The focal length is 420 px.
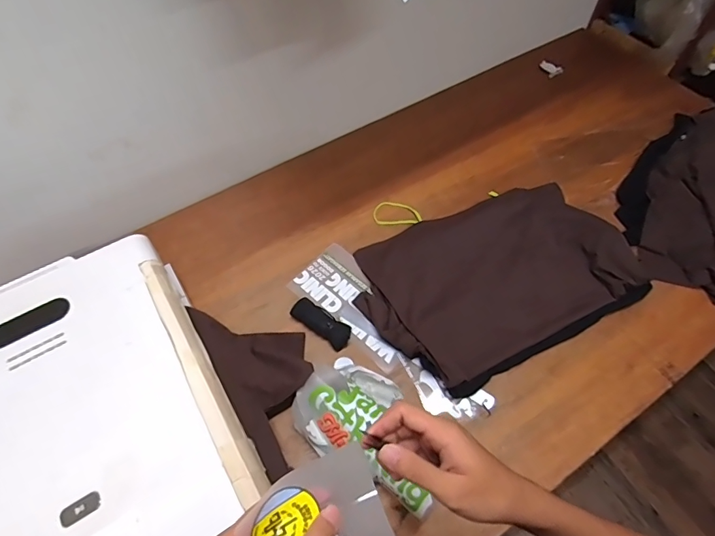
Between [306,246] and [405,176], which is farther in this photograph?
[405,176]

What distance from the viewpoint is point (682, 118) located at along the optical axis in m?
1.146

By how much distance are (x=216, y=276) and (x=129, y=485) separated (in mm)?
442

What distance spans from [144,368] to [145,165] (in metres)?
0.739

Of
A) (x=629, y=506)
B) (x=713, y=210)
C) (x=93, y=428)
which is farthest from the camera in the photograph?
(x=629, y=506)

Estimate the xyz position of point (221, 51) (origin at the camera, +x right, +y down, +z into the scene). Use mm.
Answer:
(-330, -527, 1032)

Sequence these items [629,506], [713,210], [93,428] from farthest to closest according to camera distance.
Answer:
[629,506], [713,210], [93,428]

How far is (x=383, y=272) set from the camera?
2.935ft

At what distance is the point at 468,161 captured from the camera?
110.2cm

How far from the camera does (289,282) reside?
35.47 inches

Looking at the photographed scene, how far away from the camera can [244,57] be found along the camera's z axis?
3.446 feet

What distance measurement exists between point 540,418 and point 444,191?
1.802 ft

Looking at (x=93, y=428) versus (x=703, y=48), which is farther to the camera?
(x=703, y=48)

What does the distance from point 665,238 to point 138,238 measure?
1.074m

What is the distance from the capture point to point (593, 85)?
125.2 centimetres

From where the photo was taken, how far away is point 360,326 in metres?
0.854

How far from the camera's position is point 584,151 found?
1098 mm

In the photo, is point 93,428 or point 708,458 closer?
point 93,428

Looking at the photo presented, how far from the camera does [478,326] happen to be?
2.775ft

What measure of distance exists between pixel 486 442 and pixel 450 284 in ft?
1.028

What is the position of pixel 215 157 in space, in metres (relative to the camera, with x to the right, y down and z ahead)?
(-0.402, -0.313, 1.199)

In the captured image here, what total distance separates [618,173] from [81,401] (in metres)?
1.235

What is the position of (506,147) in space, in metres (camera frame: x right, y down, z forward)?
(0.396, -0.321, 1.128)
